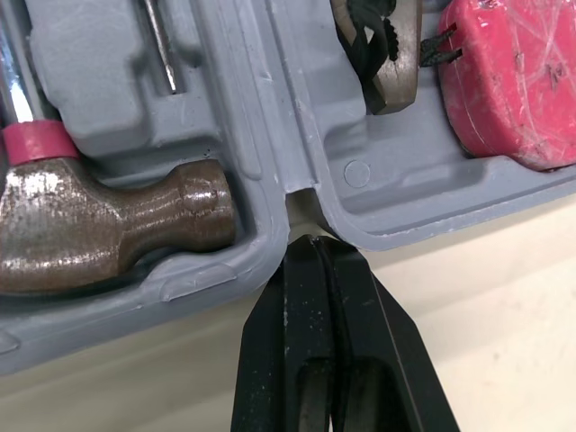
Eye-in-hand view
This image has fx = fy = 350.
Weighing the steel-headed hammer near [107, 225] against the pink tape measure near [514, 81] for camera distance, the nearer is the steel-headed hammer.
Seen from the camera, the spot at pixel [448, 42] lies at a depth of 0.098 metres.
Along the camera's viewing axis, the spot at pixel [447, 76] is 0.099 metres out.
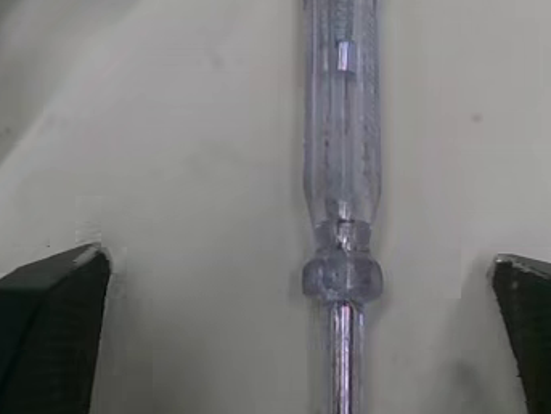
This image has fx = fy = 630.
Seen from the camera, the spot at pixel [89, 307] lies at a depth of 0.091 metres.
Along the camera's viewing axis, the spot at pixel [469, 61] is 0.113 metres out.
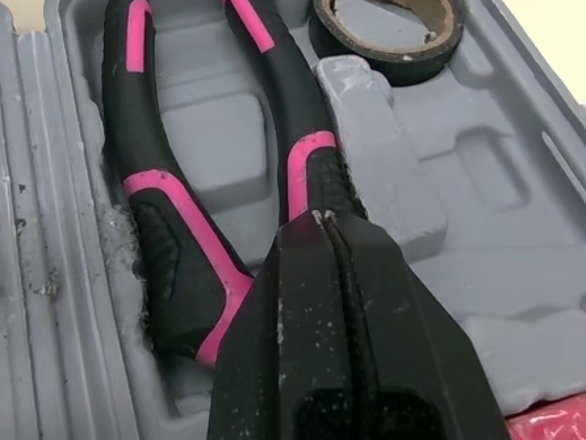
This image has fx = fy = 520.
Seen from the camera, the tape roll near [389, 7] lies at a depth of 0.147 metres.
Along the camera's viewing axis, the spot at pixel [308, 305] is 0.066 metres out.
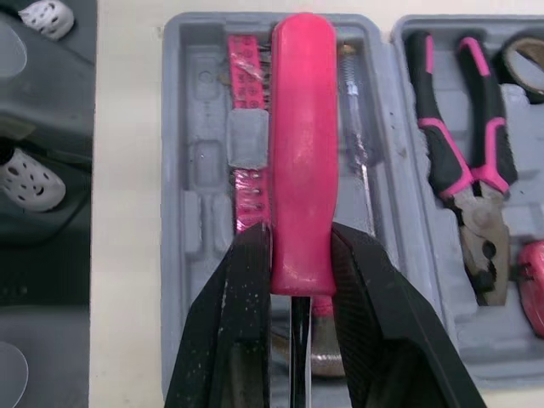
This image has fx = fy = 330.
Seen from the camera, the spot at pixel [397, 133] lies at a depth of 0.169 metres.
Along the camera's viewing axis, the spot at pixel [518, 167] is 0.178 metres out.
